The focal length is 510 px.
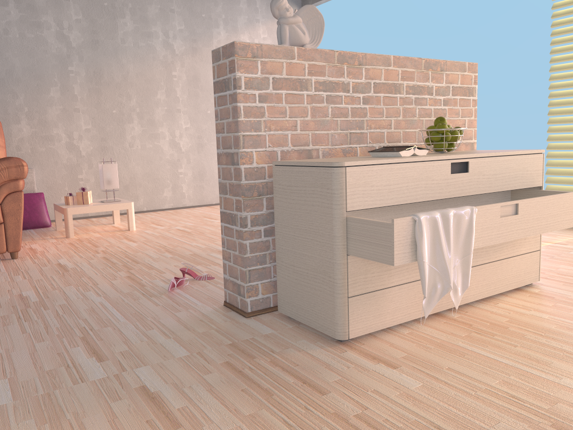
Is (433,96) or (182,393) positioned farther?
(433,96)

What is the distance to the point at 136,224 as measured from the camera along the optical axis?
4.61 metres

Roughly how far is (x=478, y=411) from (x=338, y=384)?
0.37 m

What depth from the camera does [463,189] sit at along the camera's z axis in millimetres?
1944

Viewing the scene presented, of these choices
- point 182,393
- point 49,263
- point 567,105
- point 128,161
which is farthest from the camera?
point 128,161

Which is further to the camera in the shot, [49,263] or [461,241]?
[49,263]

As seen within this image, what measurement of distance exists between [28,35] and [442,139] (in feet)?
13.6

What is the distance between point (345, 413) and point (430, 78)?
1726mm

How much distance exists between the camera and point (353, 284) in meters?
1.68

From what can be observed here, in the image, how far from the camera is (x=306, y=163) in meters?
1.74

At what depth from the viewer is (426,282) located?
153 centimetres

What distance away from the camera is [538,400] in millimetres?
1302

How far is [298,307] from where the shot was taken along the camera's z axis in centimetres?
188

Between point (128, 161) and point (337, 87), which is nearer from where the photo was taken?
point (337, 87)

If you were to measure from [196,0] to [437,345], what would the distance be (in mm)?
4975

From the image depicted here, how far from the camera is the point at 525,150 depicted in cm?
214

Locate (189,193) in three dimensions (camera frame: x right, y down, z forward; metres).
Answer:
(-1.09, -0.24, 5.70)

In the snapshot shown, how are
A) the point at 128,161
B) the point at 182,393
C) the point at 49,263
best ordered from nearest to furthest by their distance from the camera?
the point at 182,393
the point at 49,263
the point at 128,161

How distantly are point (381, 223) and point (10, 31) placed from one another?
4.50m

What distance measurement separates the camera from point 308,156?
2.09 m

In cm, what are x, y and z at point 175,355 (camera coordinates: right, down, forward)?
(-37, 46, 166)

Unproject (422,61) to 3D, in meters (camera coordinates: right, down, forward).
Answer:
(0.65, -0.73, 2.40)

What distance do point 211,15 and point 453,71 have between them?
385 cm
